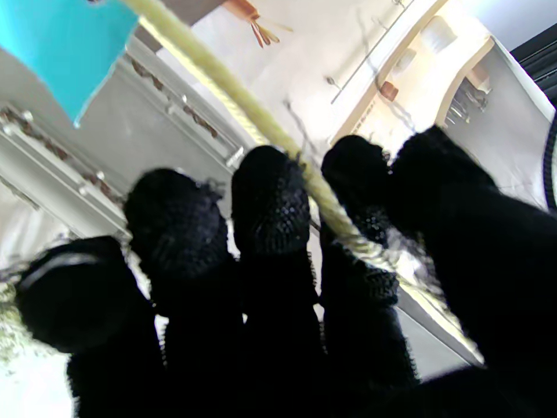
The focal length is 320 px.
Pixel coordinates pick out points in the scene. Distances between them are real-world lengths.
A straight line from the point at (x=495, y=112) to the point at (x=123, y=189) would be 103.7cm long.
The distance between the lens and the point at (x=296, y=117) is 64.8cm.
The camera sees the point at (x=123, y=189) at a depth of 26.3cm.
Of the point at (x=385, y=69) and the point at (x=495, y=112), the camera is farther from the point at (x=495, y=112).
